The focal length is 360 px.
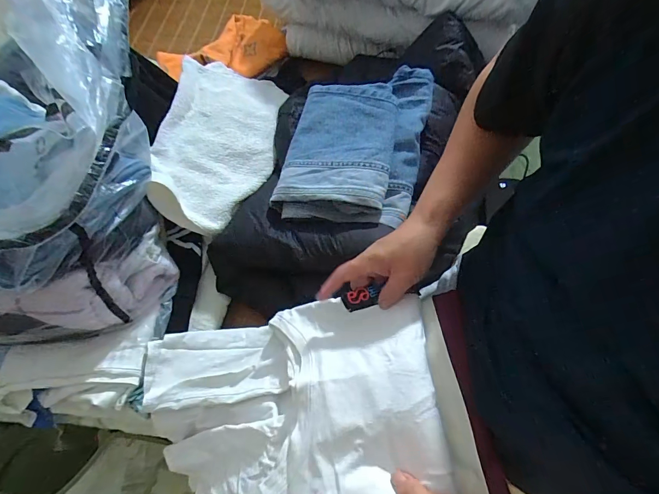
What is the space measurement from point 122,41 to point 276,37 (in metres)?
0.562

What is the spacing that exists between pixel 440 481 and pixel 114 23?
482 mm

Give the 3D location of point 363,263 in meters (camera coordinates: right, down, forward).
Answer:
(0.037, 0.018, 0.392)

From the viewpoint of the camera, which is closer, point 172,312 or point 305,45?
point 172,312

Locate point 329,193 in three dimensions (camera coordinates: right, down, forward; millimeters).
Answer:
(0, -73, 485)

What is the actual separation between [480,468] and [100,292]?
0.452 metres

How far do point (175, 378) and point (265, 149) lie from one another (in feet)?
1.230

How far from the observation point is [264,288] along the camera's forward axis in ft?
1.766

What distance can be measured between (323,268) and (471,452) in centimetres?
26.0

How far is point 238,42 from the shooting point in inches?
32.81

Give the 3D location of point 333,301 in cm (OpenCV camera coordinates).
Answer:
(0.4, 6.6, 43.6)

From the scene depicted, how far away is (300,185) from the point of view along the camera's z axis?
0.509 meters

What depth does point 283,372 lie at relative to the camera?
0.449 metres

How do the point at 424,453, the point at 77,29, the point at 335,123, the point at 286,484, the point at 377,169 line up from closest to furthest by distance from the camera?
the point at 77,29 → the point at 424,453 → the point at 286,484 → the point at 377,169 → the point at 335,123

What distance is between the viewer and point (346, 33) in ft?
2.275

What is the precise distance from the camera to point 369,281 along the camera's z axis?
1.385ft

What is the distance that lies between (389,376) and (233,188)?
36.6cm

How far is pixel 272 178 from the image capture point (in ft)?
1.926

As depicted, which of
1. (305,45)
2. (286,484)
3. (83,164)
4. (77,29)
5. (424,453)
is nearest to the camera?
(83,164)

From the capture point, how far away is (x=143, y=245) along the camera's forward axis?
18.68 inches

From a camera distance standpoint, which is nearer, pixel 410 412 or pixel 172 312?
pixel 410 412

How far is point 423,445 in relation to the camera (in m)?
0.327

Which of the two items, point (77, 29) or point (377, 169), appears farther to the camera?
point (377, 169)
